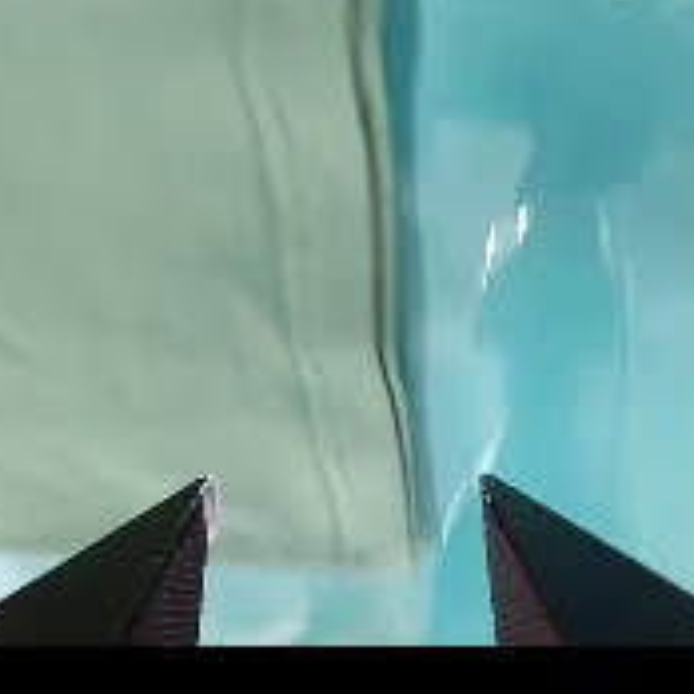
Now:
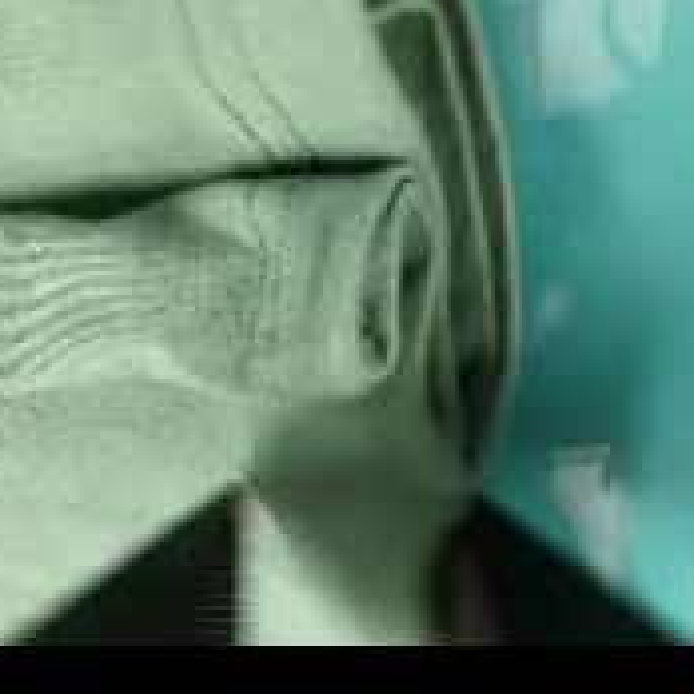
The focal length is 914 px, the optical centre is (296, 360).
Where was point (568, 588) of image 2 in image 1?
on the gripper
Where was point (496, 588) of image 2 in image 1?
on the gripper
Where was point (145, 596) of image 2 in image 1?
on the gripper
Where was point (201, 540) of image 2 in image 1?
on the gripper
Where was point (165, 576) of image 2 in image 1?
on the gripper
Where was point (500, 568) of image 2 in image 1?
on the gripper
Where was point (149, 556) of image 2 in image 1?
on the gripper
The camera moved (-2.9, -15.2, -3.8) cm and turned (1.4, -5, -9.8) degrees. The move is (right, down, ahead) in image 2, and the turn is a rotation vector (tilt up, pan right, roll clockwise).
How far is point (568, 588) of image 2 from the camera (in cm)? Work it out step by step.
Match in image 1: it moves with the camera, so can't triangulate
Estimated depth ≈ 14.0 cm
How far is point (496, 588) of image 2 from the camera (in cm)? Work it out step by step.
Match in image 1: it moves with the camera, so can't triangulate
Estimated depth ≈ 14.4 cm
